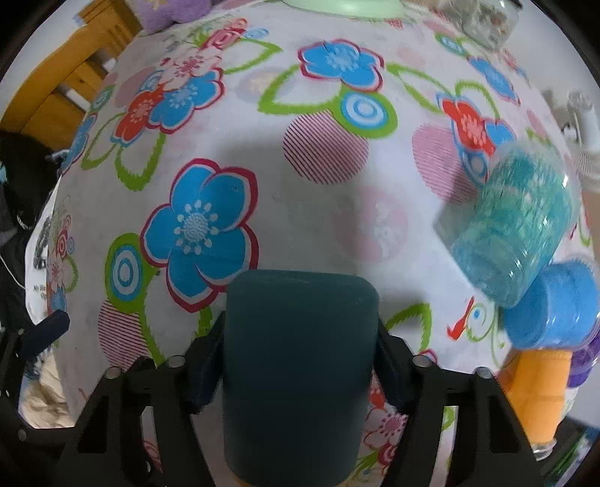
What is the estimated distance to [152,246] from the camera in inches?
5.24

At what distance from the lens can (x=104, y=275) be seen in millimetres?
133

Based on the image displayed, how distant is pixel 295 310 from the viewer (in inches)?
3.23

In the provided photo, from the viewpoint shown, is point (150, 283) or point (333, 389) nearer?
point (333, 389)

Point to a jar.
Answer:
(513,225)

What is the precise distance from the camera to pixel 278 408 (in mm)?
75

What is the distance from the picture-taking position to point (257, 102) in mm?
141

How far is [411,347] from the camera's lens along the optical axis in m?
0.119

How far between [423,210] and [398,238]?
27 millimetres

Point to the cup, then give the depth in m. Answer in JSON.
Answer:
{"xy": [300, 370], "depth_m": 0.078}

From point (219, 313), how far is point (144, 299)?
0.189ft

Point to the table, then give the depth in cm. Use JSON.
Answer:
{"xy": [318, 209], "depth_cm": 13.0}

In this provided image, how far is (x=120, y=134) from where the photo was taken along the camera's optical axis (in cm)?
14.8

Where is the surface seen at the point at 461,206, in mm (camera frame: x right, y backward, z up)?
(110, -125, 34)

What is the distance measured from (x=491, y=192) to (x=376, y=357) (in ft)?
0.351

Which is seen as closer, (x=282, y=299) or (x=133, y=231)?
(x=282, y=299)

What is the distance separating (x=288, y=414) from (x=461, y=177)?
17.7 cm

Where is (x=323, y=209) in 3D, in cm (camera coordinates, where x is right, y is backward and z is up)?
(1.5, -13.0, 2.7)

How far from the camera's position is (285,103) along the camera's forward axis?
139 mm
